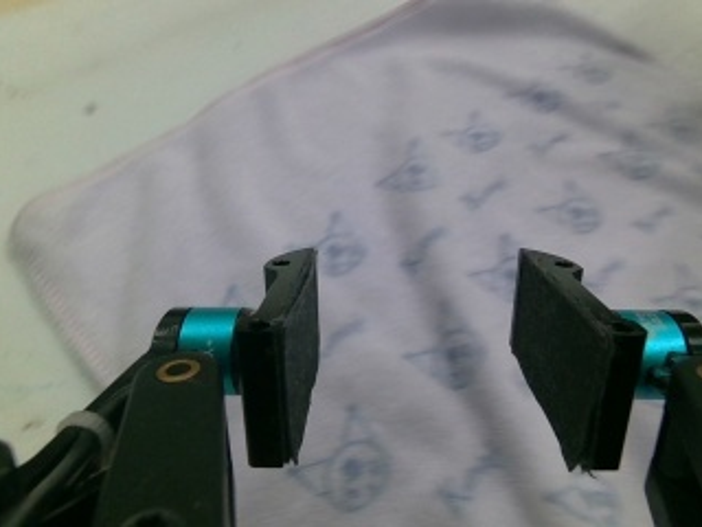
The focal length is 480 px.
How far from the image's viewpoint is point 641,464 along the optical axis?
15.4 centimetres

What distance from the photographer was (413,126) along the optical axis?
9.34 inches

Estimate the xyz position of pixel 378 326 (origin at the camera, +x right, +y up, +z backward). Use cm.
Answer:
(1.0, -2.3, -17.5)

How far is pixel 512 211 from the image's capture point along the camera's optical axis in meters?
0.211

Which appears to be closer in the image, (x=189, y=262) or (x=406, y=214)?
(x=189, y=262)

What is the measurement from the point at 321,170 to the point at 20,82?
0.150 m

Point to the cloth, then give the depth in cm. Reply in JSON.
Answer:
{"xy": [474, 165], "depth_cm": 22.5}

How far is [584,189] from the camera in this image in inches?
8.77

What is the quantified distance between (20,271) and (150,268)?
1.75 inches

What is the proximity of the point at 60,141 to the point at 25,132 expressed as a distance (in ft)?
0.054

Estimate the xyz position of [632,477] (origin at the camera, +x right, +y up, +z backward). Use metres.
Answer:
(0.093, -0.070, -0.151)

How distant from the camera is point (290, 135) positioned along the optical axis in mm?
226

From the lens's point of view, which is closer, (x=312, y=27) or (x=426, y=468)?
(x=426, y=468)

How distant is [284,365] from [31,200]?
169mm

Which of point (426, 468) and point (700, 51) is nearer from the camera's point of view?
point (426, 468)

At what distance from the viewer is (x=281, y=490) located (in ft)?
0.467

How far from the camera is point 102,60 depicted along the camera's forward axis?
24.5 centimetres

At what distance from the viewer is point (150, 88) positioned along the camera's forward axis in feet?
0.774
